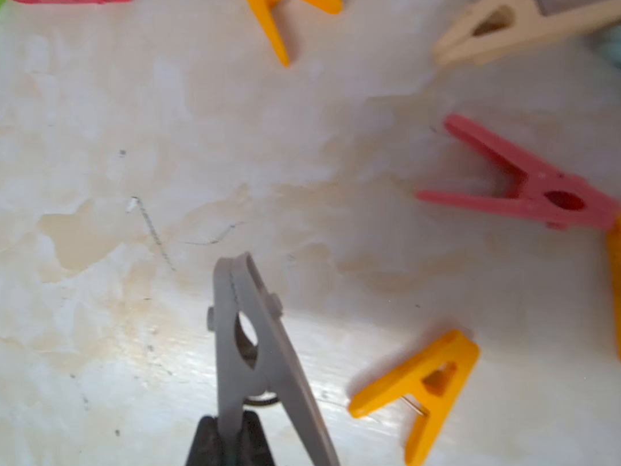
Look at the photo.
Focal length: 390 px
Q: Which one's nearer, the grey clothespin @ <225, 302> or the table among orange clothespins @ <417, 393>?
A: the grey clothespin
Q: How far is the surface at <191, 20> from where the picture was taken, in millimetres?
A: approx. 152 mm
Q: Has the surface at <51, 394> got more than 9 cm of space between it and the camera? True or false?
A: true
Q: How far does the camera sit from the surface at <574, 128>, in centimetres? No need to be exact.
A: approx. 15 cm
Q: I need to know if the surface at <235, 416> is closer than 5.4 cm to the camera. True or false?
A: false
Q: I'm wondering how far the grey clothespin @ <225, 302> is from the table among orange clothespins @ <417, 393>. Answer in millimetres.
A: approx. 98 mm
